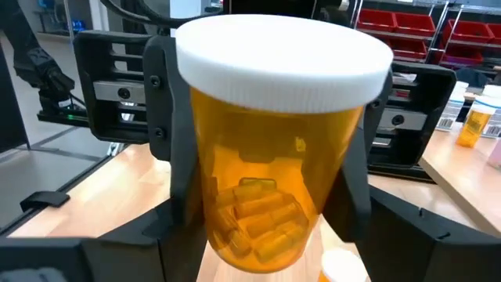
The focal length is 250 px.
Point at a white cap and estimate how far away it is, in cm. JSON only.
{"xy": [279, 63], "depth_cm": 4.6}
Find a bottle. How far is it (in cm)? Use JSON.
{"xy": [449, 117], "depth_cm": 42.6}
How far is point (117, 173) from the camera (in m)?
0.479
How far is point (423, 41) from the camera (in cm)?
358.9
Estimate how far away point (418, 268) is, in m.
0.062
